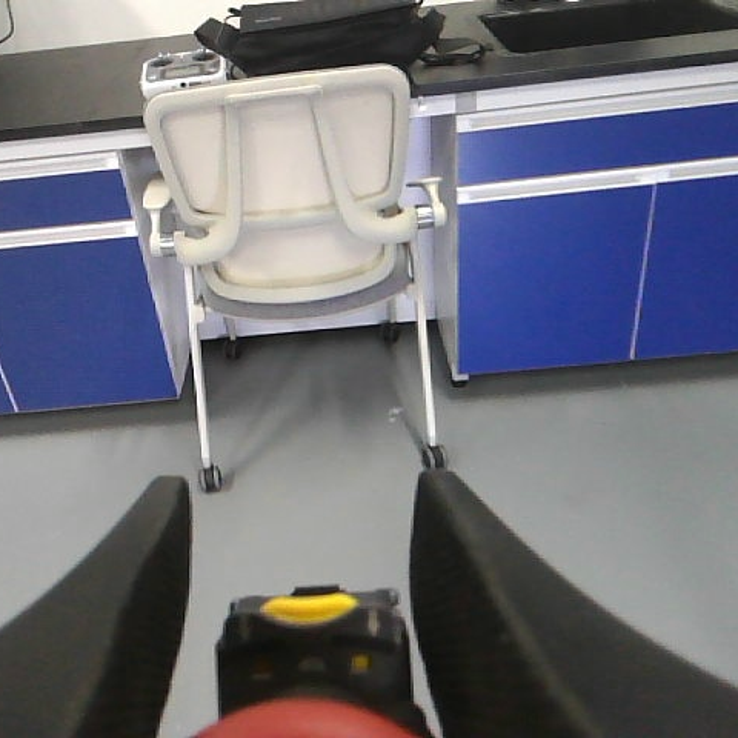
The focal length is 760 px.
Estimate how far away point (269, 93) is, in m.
1.156
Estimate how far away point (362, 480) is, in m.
1.620
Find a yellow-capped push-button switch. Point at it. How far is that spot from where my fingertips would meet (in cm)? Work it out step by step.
Where the fingertips would meet: pixel (306, 525), depth ≈ 12.0 cm
Yellow-capped push-button switch: pixel (311, 608), depth ≈ 10.5 cm
Forward = object depth − fingertip depth = 10.5 − 12.0 = -1.5 cm
Right of the fingertips ≈ 0.1 cm
Down from the fingertips ≈ 0.8 cm
Total distance = √(forward² + right² + down²) = √((-1.5)² + 0.1² + 0.8²) = 1.7 cm
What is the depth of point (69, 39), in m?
2.091
